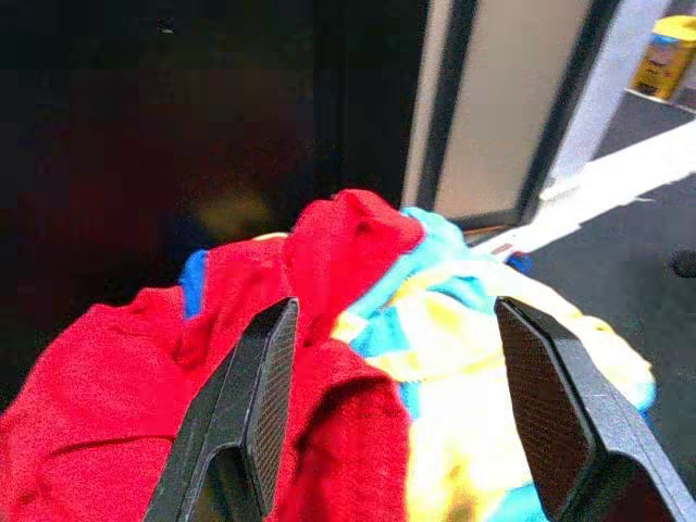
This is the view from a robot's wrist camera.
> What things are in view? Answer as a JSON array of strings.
["red cloth", "yellow, white and light blue cloth", "black gripper fingers", "glossy black panel", "yellow container", "dark floor"]
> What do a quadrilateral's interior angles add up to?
360 degrees
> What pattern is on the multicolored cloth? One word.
Striped
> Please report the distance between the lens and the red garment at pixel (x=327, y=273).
11.2 inches
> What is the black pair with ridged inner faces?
It is the pair of gripper fingers.
